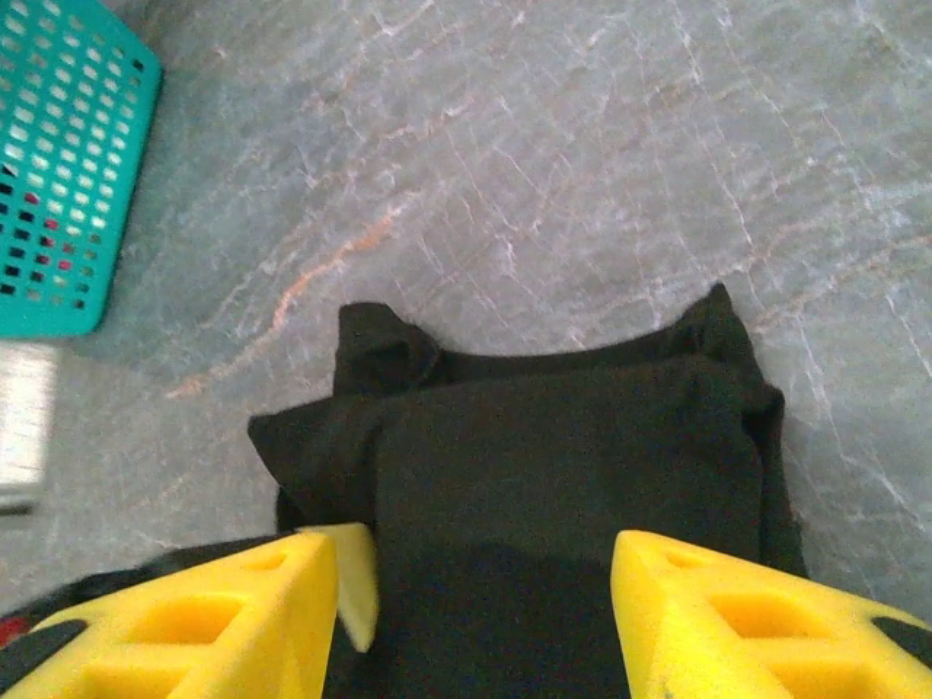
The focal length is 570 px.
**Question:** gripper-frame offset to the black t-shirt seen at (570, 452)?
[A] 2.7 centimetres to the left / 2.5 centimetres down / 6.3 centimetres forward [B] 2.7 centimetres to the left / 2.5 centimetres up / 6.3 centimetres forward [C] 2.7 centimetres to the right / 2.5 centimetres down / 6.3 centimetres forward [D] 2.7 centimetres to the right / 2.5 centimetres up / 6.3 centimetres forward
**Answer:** [C] 2.7 centimetres to the right / 2.5 centimetres down / 6.3 centimetres forward

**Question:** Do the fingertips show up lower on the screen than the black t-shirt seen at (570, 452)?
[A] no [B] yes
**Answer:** [B] yes

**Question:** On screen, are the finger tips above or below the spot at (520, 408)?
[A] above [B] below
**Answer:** [B] below

